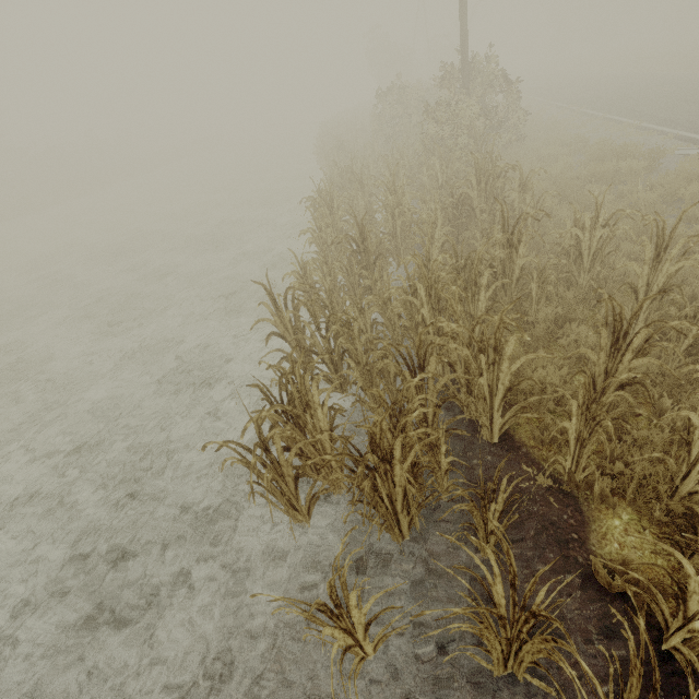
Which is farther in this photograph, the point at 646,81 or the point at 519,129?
the point at 646,81

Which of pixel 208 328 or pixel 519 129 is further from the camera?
pixel 519 129

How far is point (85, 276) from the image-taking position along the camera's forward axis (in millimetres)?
13773

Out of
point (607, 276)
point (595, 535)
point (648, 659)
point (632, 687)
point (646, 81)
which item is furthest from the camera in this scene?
point (646, 81)

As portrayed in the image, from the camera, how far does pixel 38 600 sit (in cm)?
398

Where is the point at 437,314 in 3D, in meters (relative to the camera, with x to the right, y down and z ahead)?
(1.13, -0.46, 4.49)

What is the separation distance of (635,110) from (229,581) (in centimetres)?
2183

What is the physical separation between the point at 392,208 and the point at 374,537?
6723 millimetres

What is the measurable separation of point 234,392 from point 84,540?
9.04 feet

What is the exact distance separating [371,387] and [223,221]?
15130 millimetres

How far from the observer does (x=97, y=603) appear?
12.5ft

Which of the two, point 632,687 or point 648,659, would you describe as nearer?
point 632,687

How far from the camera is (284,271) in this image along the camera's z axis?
10219 mm

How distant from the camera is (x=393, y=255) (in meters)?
8.57

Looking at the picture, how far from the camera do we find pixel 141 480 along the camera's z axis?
16.6 ft

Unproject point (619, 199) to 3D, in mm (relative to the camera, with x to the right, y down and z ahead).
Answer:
(6653, -3696, 8602)

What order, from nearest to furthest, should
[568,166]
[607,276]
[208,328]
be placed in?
[607,276], [208,328], [568,166]

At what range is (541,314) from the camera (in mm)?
5133

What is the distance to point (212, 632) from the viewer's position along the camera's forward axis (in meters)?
3.37

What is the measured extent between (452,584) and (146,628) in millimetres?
3077

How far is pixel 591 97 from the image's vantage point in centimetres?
1991
